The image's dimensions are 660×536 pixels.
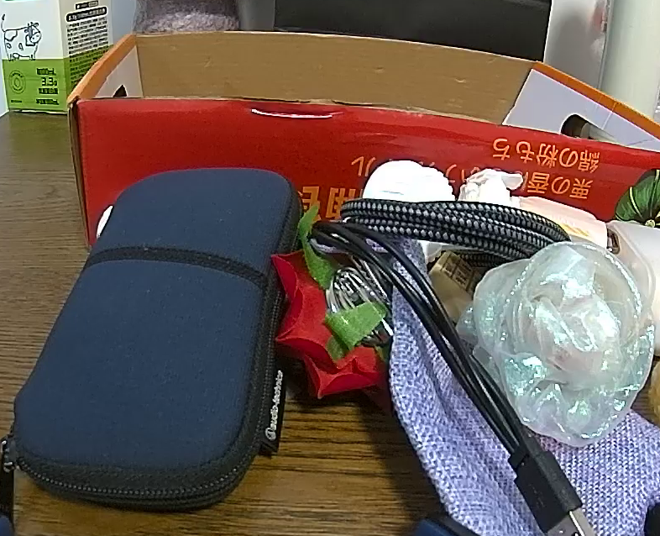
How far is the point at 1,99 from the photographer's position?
65.6 cm

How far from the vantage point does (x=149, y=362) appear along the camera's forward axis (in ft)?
0.516

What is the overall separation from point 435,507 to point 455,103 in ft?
1.261

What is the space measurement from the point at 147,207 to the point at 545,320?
0.135 meters

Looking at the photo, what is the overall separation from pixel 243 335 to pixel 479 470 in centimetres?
7.3

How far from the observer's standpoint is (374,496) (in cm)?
16.6

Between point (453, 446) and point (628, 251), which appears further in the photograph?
point (628, 251)

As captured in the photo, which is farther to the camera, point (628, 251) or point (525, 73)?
point (525, 73)

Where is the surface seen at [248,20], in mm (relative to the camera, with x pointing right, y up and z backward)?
(-73, 255, -604)

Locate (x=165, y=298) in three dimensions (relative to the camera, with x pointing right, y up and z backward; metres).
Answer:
(-0.047, -0.008, -0.174)

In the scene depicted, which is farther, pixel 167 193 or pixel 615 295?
pixel 167 193

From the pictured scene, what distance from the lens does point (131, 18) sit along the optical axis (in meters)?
0.587

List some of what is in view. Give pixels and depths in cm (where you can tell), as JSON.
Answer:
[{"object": "black USB cable", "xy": [551, 478]}, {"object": "crumpled iridescent wrapper", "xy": [560, 334], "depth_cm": 17.0}, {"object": "small red paper flower", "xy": [316, 334], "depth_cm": 18.1}, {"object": "navy zip case", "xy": [158, 344], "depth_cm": 16.2}, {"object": "open red cardboard box", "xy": [379, 125], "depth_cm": 24.6}, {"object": "lilac woven pouch", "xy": [601, 462], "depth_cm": 17.1}]

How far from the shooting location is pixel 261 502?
0.520 ft

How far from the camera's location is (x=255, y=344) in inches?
6.64

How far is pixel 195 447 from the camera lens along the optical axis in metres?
0.141

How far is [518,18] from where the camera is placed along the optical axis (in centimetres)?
53.6

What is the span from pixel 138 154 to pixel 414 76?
0.288 m
